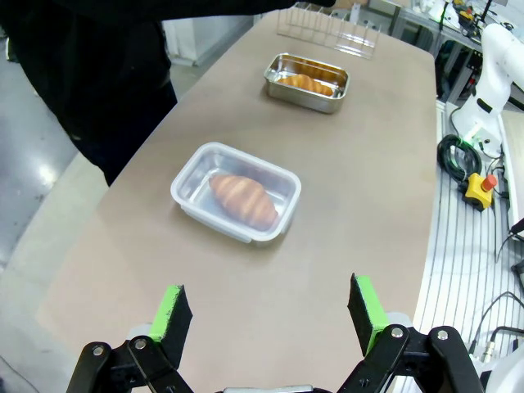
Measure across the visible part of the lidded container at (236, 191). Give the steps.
True span ≈ 19.8 cm
Edges: (181, 170), (291, 217)
Span in pixels = √((291 - 181)² + (217 - 170)²) = 120 px
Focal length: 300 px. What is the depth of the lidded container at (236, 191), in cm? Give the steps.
Distance from the camera = focal length × true span / span in pixels = 300 × 19.8 / 120 = 49.5 cm
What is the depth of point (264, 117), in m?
0.63
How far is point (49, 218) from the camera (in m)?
1.47
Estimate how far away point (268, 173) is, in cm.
49.6
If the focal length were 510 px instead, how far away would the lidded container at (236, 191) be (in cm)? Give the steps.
Distance from the camera = focal length × true span / span in pixels = 510 × 19.8 / 120 = 84.2 cm
